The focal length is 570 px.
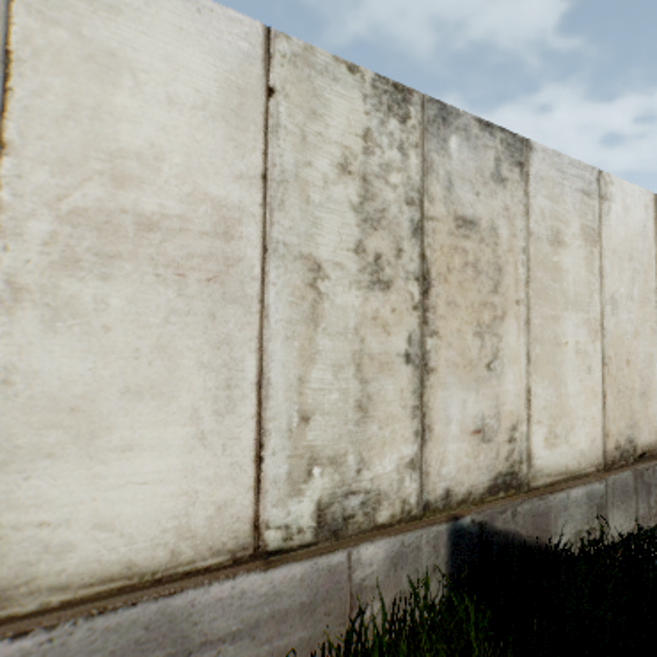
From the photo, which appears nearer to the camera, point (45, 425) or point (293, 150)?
point (45, 425)

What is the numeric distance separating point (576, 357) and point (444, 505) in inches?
79.8

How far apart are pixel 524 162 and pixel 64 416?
153 inches

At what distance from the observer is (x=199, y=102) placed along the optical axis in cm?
301

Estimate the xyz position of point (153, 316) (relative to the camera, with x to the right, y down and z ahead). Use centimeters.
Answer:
(-83, -6, 286)

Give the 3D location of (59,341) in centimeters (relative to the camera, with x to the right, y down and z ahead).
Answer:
(-116, 5, 263)

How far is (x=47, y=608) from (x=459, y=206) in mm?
3380

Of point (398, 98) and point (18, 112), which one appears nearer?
point (18, 112)

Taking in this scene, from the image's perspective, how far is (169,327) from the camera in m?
2.90

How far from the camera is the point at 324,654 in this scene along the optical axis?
3293mm

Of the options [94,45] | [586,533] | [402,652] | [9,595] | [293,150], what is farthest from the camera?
[586,533]

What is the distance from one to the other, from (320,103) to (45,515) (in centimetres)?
259

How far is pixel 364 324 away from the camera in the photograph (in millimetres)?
3595

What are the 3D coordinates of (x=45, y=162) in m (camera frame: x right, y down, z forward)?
(-1.21, -0.72, 2.61)

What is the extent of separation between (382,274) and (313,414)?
102cm

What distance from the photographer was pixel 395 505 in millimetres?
3699

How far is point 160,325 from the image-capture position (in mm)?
2874

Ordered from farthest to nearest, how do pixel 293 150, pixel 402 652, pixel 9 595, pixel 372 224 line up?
pixel 372 224
pixel 293 150
pixel 402 652
pixel 9 595

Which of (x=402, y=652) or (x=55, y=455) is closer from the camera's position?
(x=55, y=455)

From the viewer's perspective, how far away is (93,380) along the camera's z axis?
2699 mm

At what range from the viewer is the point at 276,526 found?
320 centimetres

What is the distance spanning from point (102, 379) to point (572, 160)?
4.43m

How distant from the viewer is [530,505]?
447cm
